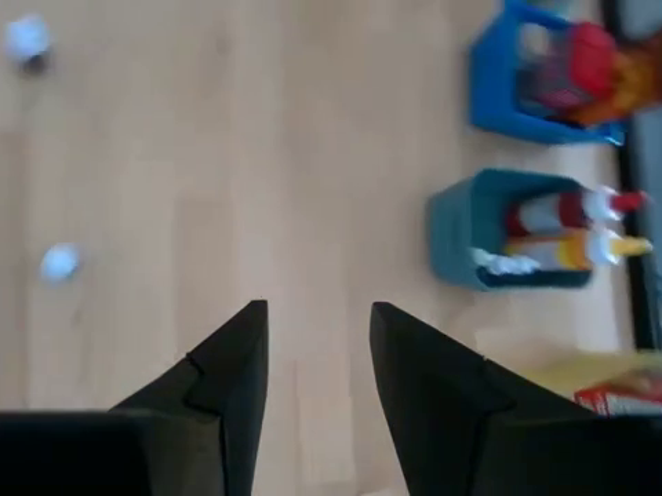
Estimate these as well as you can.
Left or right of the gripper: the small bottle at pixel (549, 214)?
My answer: right.
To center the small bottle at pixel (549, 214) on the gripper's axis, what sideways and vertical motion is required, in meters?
Go 0.232 m right and 0.060 m down.
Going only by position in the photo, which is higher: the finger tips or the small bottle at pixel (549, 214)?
The small bottle at pixel (549, 214) is higher in the photo.
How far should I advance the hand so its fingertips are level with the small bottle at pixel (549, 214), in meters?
Close to 0.295 m.
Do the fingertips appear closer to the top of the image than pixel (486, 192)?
No.
